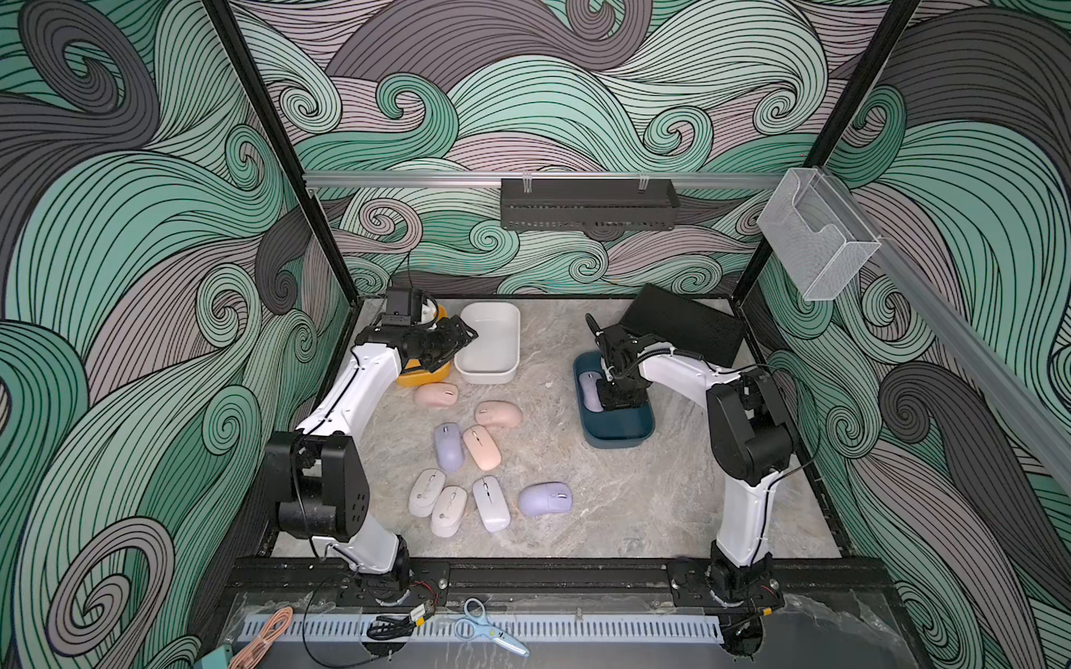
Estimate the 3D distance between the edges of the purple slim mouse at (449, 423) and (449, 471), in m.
0.106
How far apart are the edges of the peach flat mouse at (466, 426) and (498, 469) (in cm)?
12.0
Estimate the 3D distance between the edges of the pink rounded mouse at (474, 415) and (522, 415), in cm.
11.6
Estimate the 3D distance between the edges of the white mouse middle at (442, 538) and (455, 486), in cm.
9.8
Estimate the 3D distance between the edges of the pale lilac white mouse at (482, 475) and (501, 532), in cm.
11.6
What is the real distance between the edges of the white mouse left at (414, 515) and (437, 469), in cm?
9.9
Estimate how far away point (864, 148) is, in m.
0.820
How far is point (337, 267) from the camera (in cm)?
115.6
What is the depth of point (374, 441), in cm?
93.8
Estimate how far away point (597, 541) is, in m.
0.804
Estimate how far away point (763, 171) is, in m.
0.977
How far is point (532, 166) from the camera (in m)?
0.976
